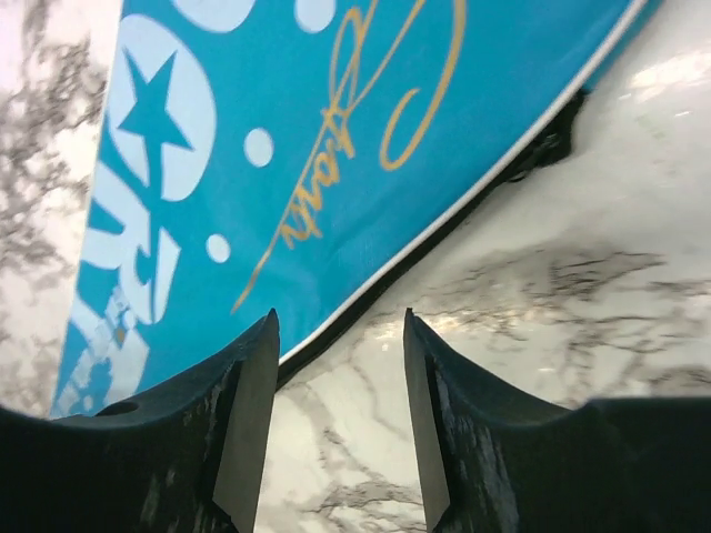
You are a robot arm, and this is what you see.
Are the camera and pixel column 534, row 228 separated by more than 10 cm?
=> yes
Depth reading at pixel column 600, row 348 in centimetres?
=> 18.1
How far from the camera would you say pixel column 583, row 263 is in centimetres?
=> 17.6
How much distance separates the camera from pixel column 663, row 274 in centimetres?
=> 16.3
